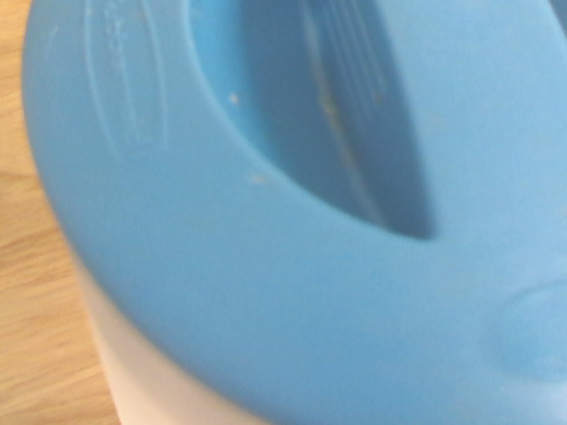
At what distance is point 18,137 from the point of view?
1.232 ft

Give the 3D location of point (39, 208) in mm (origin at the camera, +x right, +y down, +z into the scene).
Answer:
(-110, -2, 363)

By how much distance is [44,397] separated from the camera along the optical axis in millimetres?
331

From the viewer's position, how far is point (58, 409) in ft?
1.080

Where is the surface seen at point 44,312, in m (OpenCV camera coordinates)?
(-0.101, 0.042, 0.344)

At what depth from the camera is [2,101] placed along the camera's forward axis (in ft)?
1.254

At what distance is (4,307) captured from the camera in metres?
0.343

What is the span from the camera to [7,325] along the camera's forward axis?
1.116 feet

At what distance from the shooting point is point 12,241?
0.355 meters

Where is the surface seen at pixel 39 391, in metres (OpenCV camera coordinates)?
(-0.099, 0.072, 0.331)

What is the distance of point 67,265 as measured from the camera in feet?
1.160

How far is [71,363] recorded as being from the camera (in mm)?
337
